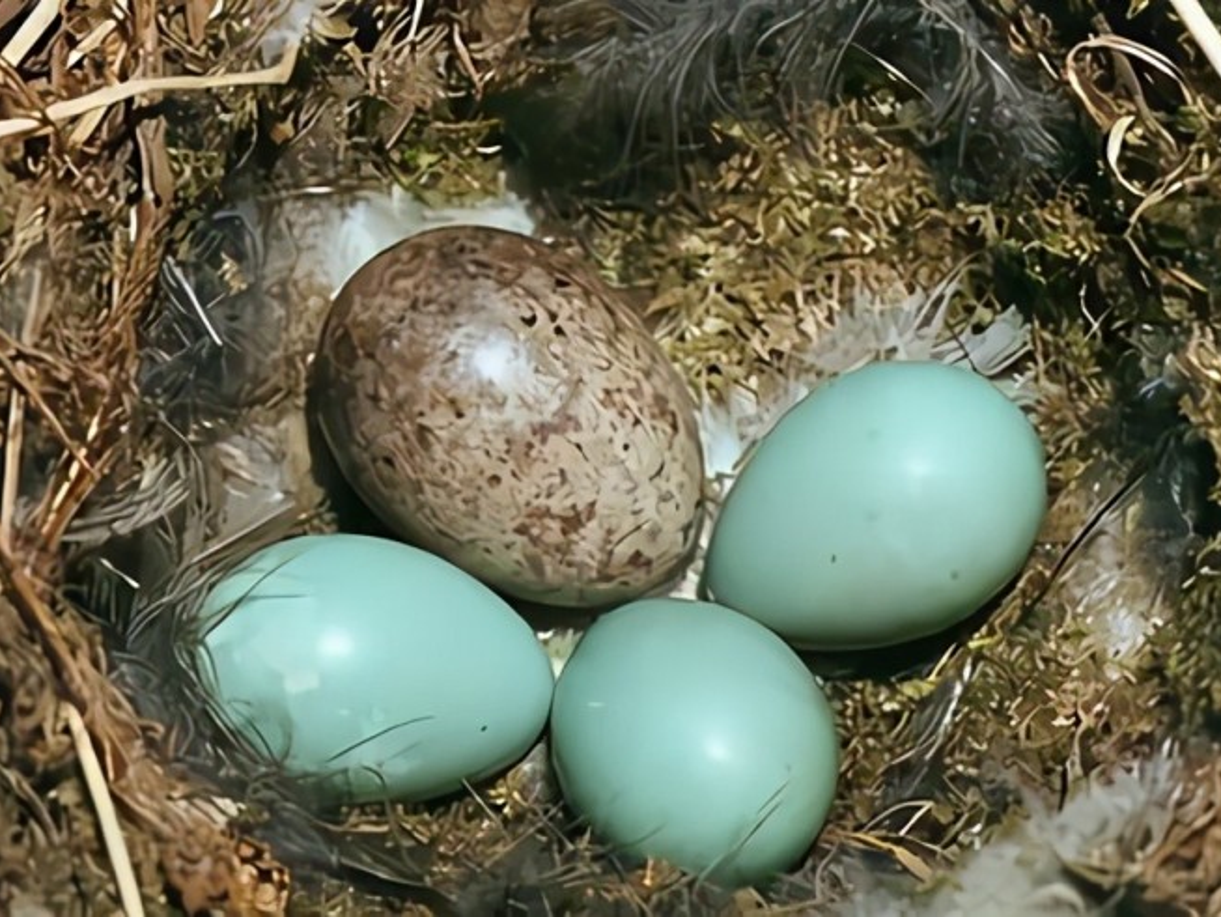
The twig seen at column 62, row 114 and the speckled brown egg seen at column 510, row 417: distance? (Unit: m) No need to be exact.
0.03 metres.

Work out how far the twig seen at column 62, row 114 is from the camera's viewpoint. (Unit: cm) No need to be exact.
13 centimetres.

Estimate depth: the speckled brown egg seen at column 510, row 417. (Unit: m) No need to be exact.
0.13 metres.

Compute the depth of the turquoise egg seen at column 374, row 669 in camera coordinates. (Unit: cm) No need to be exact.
13 centimetres.

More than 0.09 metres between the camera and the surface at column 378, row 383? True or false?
True.

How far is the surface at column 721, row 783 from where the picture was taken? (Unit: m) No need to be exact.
0.13 metres.

